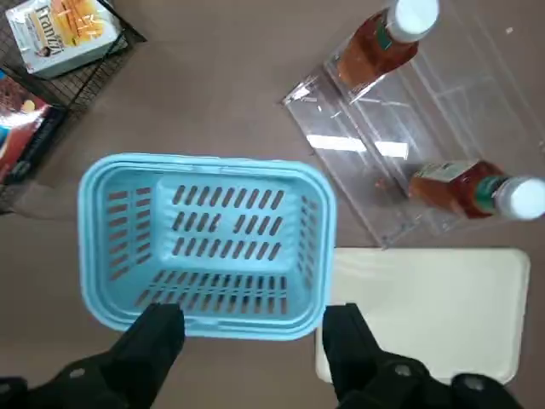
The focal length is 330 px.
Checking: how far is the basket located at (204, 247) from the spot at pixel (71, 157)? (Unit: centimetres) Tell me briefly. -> Roughly 28.4 cm.
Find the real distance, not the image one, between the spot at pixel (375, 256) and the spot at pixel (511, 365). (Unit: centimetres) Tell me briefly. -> Approximately 34.5 cm.
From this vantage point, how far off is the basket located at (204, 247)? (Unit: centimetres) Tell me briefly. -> Its depth is about 59.9 cm.
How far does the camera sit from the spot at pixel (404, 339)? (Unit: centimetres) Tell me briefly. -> Roughly 61.9 cm from the viewpoint.
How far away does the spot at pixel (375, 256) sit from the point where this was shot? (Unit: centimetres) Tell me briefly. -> Roughly 59.6 cm from the viewpoint.
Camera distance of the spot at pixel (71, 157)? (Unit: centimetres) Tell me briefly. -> Depth: 57.9 cm.
